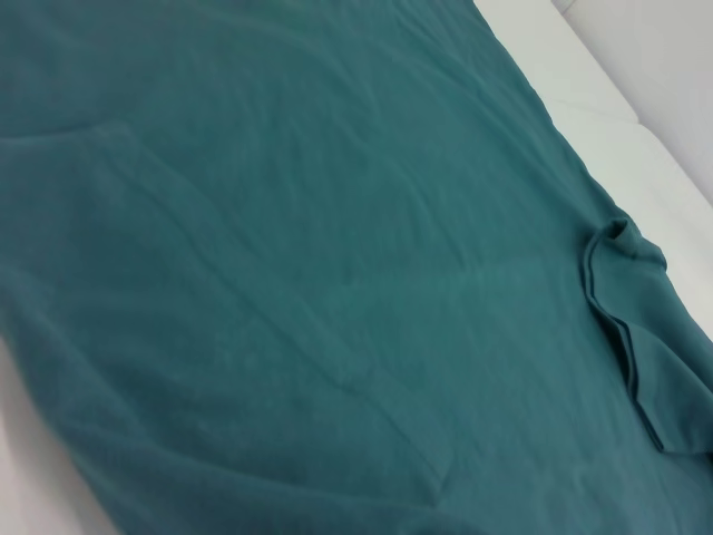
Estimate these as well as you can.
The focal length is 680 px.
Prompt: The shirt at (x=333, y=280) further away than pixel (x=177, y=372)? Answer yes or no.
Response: yes

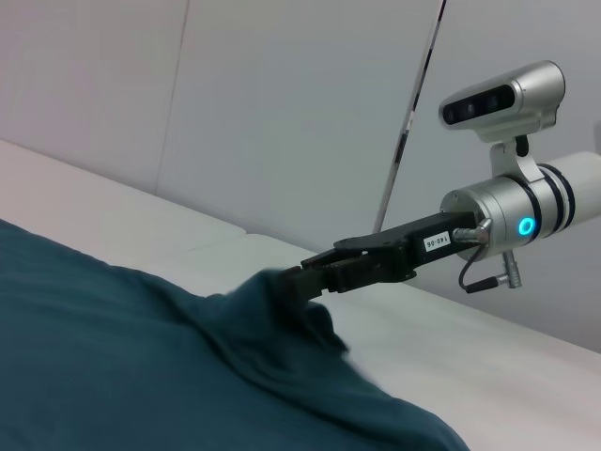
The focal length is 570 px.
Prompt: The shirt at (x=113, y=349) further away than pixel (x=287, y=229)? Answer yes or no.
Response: no

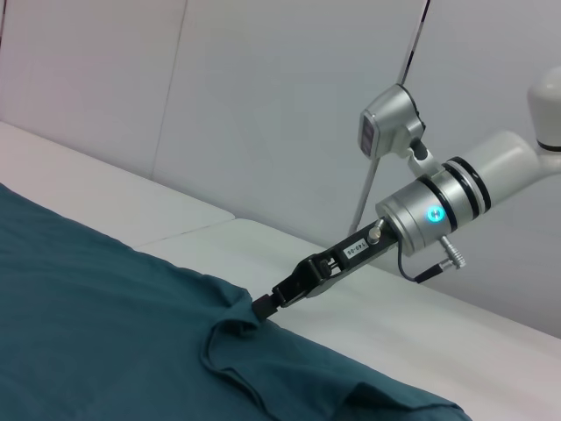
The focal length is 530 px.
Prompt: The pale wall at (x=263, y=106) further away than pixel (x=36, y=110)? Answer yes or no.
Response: no

